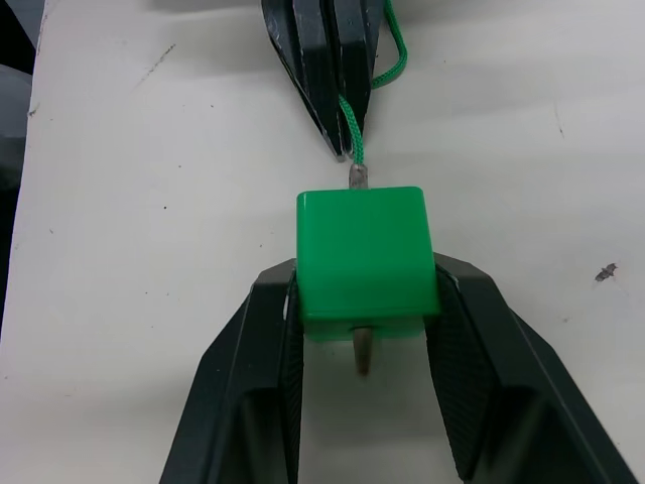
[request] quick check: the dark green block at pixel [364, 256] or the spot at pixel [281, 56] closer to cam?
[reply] dark green block at pixel [364, 256]
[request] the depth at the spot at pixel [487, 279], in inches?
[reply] 2.9
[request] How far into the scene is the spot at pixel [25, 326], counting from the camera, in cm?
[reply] 10.5
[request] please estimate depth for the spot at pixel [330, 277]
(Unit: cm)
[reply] 7.8
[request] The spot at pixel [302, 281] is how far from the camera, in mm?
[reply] 78
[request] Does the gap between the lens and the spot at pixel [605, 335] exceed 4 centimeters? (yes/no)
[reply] yes
